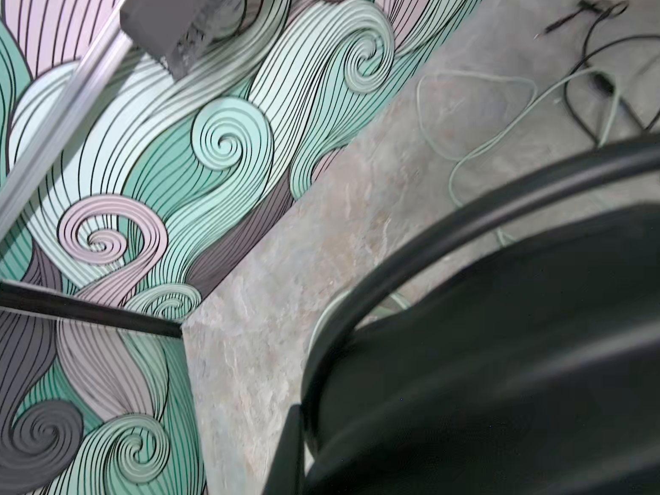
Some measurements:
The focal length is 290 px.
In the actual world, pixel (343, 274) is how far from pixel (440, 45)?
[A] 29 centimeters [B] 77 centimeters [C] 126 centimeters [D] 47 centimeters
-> [D]
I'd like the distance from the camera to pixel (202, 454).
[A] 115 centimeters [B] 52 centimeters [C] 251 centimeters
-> [B]
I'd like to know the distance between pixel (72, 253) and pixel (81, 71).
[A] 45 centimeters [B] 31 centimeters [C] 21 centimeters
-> [B]
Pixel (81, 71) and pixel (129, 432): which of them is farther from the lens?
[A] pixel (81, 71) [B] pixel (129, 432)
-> [B]
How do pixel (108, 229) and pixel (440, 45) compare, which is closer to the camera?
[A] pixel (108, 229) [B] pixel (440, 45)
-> [A]
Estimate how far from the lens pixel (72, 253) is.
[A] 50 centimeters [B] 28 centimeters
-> [A]
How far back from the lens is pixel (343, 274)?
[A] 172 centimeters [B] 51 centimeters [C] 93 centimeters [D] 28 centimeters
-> [B]
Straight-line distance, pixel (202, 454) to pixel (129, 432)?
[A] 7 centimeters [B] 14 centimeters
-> [B]
